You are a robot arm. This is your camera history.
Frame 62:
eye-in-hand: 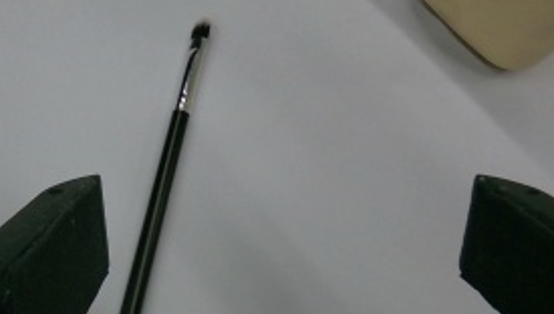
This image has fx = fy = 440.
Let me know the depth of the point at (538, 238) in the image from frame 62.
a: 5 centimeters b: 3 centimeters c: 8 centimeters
c: 8 centimeters
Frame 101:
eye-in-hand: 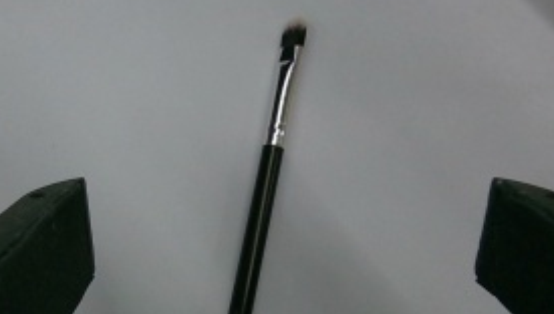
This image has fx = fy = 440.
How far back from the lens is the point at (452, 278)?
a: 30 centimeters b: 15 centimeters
b: 15 centimeters
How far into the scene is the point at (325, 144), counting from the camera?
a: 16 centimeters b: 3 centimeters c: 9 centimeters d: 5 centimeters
a: 16 centimeters
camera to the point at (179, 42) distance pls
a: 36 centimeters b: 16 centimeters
b: 16 centimeters
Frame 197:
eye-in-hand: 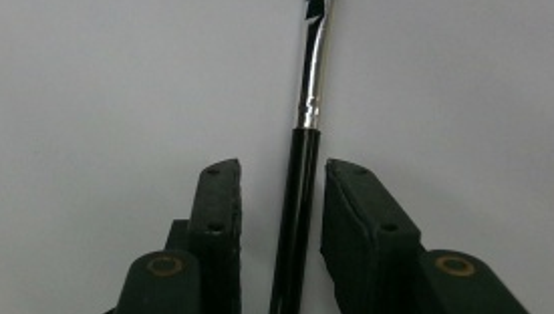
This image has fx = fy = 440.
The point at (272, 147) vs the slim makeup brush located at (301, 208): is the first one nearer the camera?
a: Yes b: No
b: No
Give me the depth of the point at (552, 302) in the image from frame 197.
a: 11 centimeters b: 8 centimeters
a: 11 centimeters
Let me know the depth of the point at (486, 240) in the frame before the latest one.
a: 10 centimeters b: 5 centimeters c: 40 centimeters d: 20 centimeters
a: 10 centimeters
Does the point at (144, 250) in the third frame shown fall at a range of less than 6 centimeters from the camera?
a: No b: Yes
a: No
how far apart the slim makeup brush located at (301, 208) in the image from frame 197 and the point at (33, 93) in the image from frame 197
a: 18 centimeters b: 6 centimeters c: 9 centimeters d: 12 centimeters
c: 9 centimeters
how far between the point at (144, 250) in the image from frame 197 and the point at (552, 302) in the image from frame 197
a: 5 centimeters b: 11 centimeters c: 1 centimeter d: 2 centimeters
b: 11 centimeters
